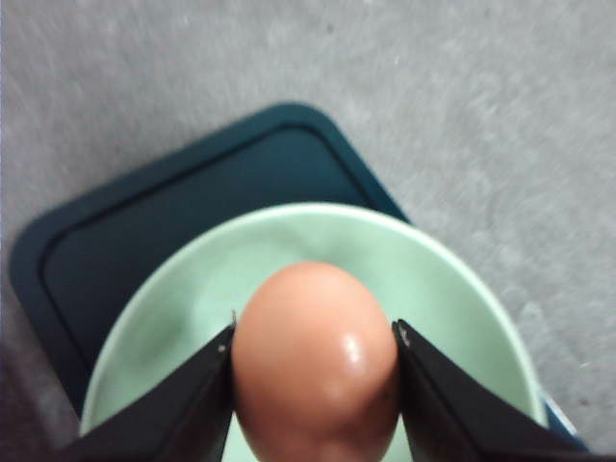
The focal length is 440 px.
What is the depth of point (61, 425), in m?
0.172
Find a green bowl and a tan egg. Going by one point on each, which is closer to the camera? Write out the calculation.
Green bowl: at (422, 284), depth ≈ 16.7 cm
Tan egg: at (315, 351), depth ≈ 9.4 cm
Compare the depths: 9.4 < 16.7
Closer: tan egg
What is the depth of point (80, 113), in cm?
22.3
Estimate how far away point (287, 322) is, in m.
0.098
